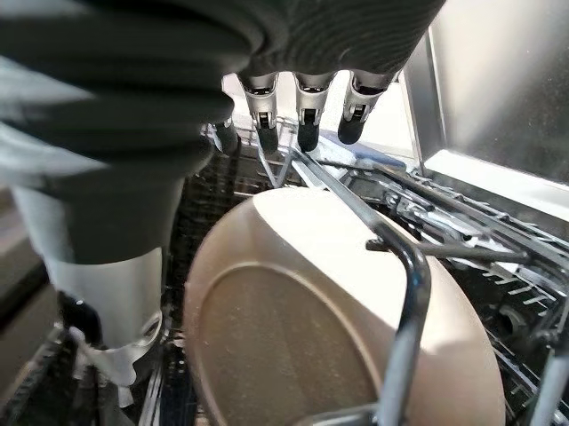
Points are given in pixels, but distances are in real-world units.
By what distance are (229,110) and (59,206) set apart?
0.04 metres

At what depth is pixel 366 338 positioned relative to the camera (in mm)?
131

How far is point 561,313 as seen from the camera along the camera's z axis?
139 mm

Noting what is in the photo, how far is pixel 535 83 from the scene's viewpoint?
1.042 ft

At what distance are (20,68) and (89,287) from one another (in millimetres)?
49

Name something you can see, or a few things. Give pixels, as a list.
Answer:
- beige plate [293,346]

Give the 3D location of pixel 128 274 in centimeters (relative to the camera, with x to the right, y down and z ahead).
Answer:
(-3.7, 1.2, 7.3)

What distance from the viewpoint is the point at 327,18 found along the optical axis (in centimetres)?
6.1

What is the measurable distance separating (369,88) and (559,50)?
0.34m

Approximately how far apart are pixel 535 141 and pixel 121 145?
0.46 meters

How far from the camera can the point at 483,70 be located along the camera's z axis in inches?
14.59

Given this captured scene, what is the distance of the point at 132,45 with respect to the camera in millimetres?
44

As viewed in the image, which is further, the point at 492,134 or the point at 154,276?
the point at 492,134

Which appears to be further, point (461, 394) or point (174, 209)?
point (461, 394)

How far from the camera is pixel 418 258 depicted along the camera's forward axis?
76 mm

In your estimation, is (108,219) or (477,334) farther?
(477,334)

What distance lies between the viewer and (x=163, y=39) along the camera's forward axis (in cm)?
4.5

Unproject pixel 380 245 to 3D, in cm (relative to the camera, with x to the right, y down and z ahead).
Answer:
(3.6, 0.6, 9.4)
